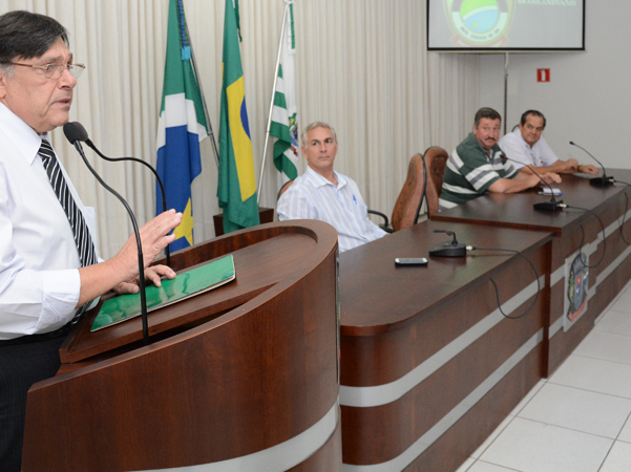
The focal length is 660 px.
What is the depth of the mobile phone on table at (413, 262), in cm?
248.2
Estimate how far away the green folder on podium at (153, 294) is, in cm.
129.0
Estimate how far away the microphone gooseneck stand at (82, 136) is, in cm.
134.5
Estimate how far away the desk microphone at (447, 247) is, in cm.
259.2
